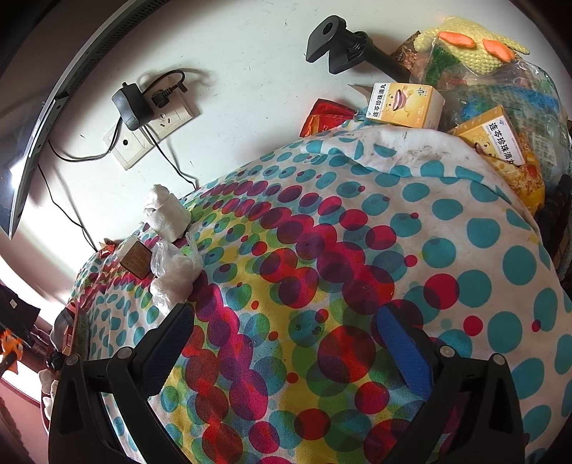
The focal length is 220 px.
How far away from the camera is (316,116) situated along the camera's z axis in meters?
0.292

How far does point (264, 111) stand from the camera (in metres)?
0.297

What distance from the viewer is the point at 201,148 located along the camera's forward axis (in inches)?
12.92

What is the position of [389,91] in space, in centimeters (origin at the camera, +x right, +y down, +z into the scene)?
(11.8, -17.1, 18.5)

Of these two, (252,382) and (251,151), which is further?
(251,151)

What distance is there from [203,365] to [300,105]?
35.4 centimetres

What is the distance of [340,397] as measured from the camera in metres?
0.093

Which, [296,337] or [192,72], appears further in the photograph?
[192,72]

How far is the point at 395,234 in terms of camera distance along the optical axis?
0.146m

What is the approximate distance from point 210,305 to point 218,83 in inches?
11.98

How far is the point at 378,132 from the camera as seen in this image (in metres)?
0.187

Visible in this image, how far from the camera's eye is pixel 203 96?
10.49 inches

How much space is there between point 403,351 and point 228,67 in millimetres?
370

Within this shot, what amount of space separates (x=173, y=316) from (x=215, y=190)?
0.283 meters

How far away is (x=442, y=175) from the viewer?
0.460 ft

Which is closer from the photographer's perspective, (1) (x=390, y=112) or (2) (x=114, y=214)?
(1) (x=390, y=112)

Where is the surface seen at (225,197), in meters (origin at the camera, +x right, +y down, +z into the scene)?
(-0.086, -0.064, 0.302)

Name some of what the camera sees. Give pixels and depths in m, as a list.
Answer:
- polka-dot cloth [358, 250]: 0.152 m
